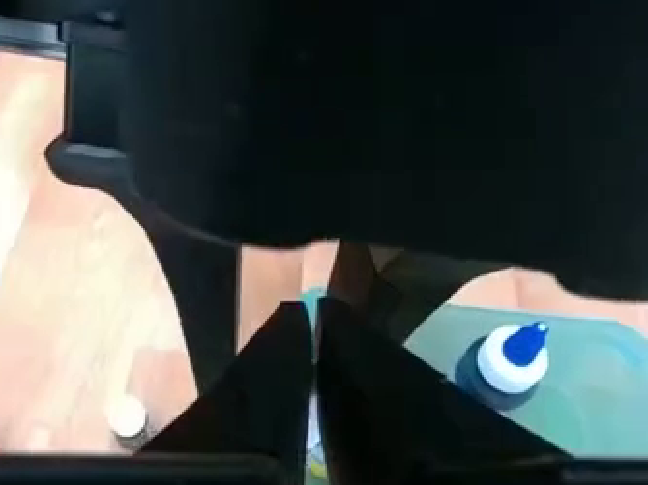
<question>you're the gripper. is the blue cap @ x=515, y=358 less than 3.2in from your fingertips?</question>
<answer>no</answer>
